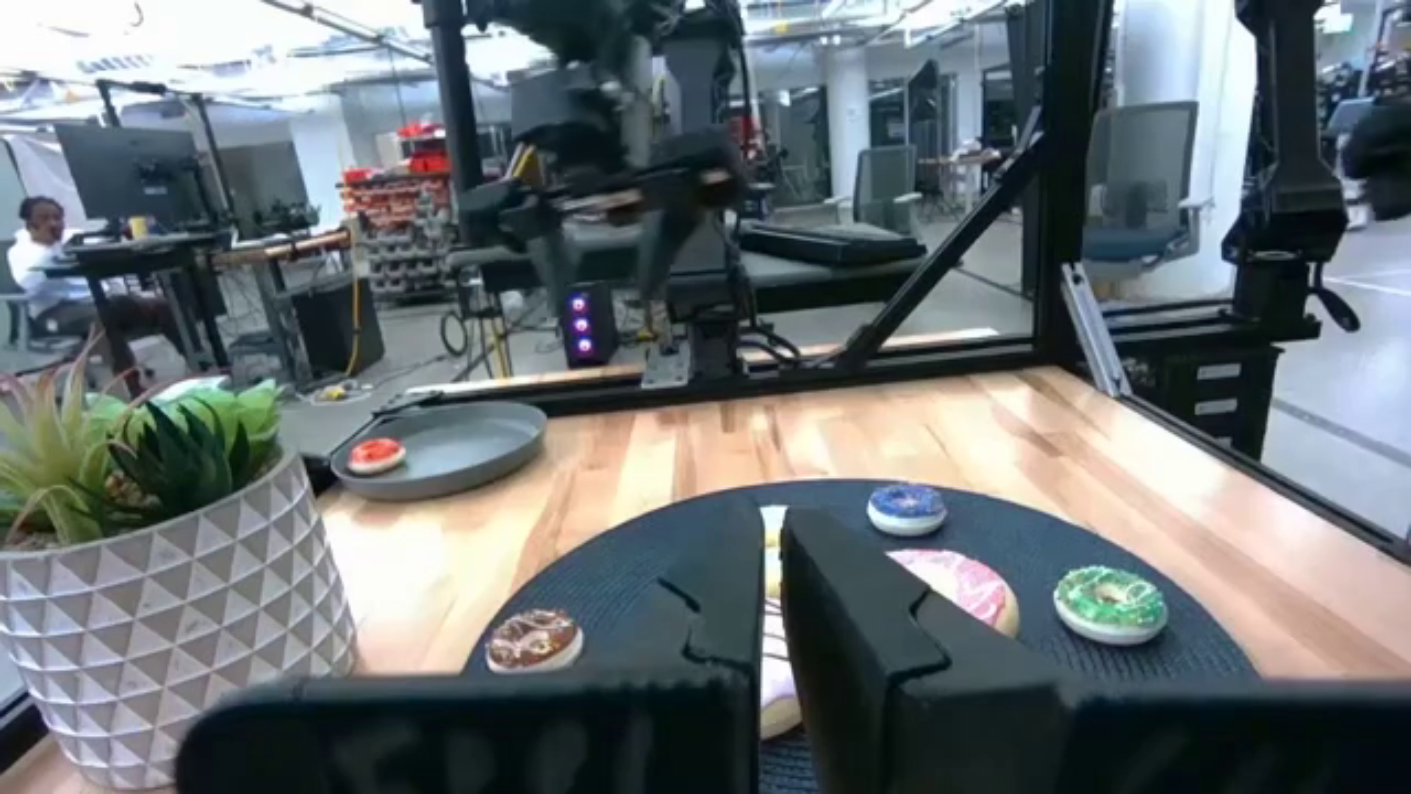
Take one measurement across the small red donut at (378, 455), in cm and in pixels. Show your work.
Real size: about 5.3 cm
Edges: (349, 456), (404, 456)
Size in pixels = 404 - 349 = 55 px
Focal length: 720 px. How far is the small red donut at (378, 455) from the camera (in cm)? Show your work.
Depth = focal length * real size / size in pixels = 720 * 5.3 / 55 = 69.4 cm
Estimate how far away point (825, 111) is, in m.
4.228
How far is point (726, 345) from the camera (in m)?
0.785
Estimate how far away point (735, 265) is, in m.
0.755
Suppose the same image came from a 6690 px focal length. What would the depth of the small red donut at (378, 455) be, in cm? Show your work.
Depth = focal length * real size / size in pixels = 6690 * 5.3 / 55 = 644.7 cm
